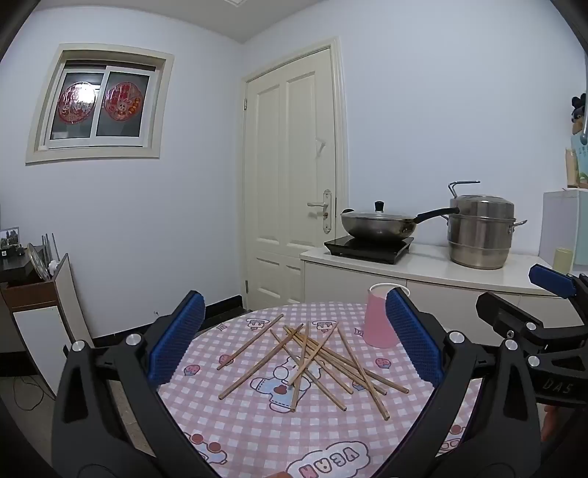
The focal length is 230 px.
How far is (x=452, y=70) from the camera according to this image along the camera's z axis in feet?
2.44

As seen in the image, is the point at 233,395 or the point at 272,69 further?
the point at 272,69

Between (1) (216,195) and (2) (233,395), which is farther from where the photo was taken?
(1) (216,195)

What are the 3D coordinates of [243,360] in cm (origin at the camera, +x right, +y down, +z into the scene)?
(-9.2, 23.4, 34.0)

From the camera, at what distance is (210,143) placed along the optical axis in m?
1.60

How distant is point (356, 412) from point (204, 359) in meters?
0.27

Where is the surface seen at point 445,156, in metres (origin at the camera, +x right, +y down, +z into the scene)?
(0.716, -0.336, 0.876)

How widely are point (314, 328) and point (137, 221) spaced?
1.36 m

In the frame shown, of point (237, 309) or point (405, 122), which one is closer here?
point (405, 122)

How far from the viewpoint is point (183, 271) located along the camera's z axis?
59.98 inches

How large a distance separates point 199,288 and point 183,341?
69.35 inches

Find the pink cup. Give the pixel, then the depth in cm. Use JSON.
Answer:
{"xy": [379, 324], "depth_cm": 36.9}

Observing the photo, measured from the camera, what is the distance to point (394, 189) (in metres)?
1.06

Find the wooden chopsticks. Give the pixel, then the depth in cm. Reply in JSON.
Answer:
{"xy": [307, 360], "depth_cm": 33.3}

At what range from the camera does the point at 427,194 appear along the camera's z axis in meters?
0.96

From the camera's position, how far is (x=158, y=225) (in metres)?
1.36

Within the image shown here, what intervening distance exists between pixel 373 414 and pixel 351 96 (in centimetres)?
138.2

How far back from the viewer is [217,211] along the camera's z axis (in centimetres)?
171.3

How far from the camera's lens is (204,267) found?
165.8 centimetres

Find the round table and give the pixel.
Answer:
(235, 434)
